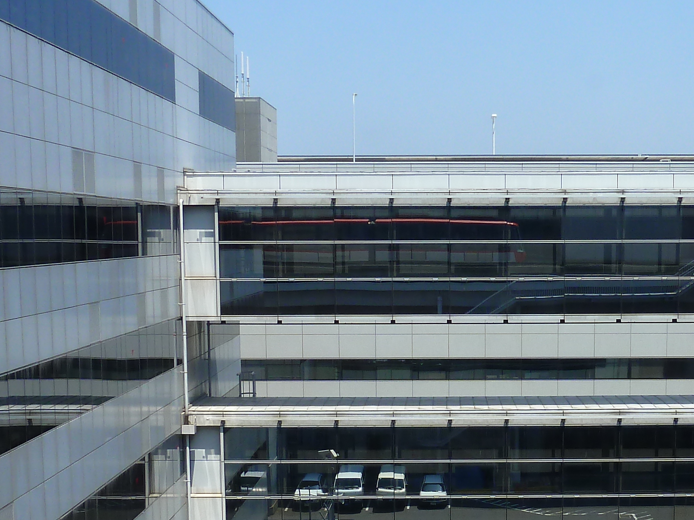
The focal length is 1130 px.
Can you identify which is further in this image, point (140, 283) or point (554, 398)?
point (554, 398)

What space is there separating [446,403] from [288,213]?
17.6 ft

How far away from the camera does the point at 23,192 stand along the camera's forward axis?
54.8 feet

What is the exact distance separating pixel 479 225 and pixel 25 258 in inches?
419

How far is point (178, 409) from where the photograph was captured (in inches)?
975

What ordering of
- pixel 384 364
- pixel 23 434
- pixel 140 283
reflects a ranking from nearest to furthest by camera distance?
1. pixel 23 434
2. pixel 140 283
3. pixel 384 364

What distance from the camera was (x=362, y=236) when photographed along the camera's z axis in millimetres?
24586

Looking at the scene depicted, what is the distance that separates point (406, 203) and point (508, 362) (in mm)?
14714

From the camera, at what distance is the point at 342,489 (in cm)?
2478

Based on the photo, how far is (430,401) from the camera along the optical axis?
82.9 ft

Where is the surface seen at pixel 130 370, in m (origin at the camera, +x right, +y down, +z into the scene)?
(-4.01, 2.09, 21.48)

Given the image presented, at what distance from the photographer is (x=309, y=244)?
24663mm

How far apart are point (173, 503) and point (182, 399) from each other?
7.38ft

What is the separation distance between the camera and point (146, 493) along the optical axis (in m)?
22.4

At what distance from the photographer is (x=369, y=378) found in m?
37.8

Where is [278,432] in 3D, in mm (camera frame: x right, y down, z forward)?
(-1543, 3908, 25549)

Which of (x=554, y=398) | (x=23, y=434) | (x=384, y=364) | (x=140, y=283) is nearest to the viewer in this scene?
(x=23, y=434)

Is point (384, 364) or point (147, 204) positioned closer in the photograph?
point (147, 204)

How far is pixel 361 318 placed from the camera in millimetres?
24626

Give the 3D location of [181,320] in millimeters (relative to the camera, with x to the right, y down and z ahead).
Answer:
(-3526, 1327, 24728)

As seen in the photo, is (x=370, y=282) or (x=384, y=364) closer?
(x=370, y=282)

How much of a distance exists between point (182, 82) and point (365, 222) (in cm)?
531

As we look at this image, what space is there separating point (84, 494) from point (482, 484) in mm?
9634
